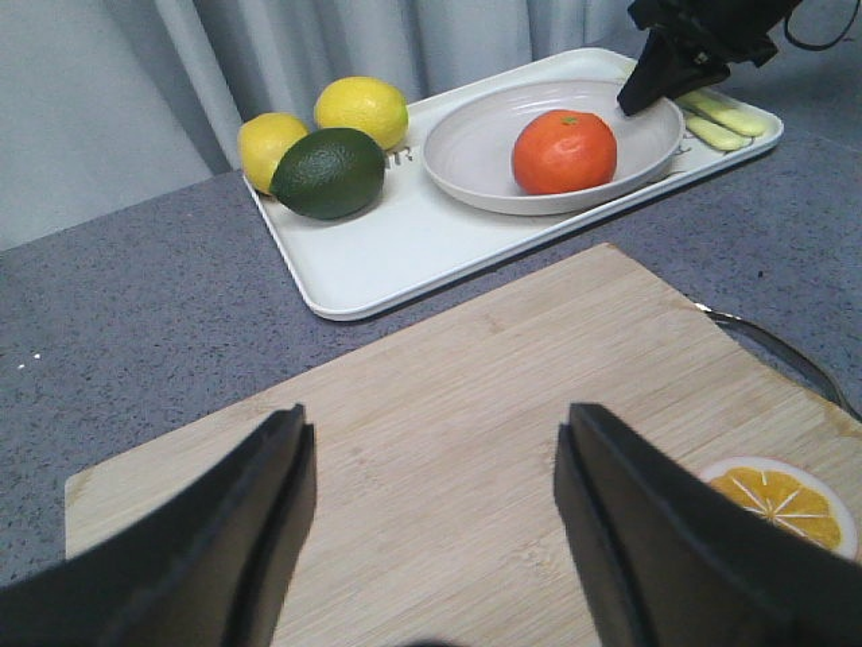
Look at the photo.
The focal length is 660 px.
Input: Which of the orange at pixel (563, 154) or the dark green lime at pixel (327, 175) could be slid right, as the camera sees it, without getting any closer to the other?
Output: the orange
Input: In a vertically flipped version of this photo, is the orange at pixel (563, 154) on the right or left?
Output: right
